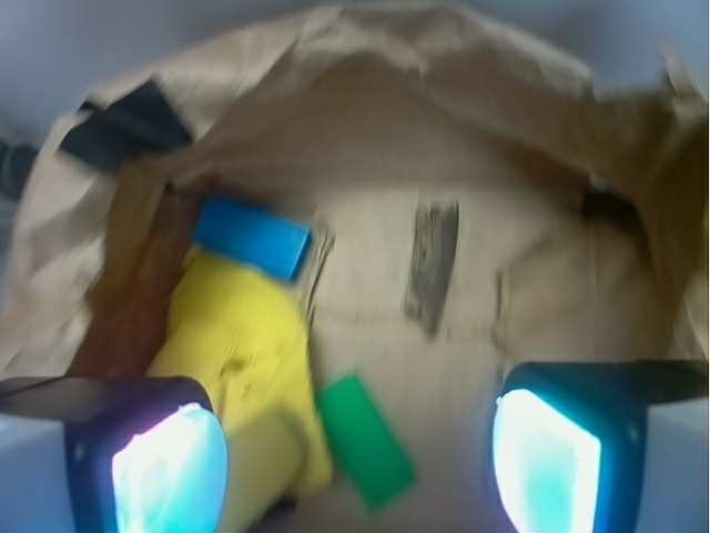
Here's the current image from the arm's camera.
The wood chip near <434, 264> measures 2.2 centimeters across.
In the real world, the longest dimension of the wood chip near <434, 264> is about 6.7 centimeters.
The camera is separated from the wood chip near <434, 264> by 19.2 centimeters.
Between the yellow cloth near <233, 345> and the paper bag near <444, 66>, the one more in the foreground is the paper bag.
